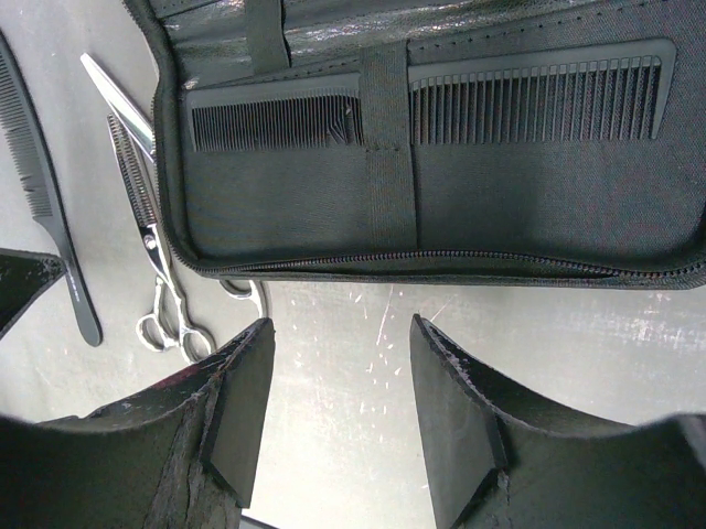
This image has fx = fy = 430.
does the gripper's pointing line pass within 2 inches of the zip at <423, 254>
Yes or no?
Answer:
yes
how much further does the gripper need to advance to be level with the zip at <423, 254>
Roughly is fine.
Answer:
roughly 1 inch
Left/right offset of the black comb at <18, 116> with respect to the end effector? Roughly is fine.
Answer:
8 inches to the left
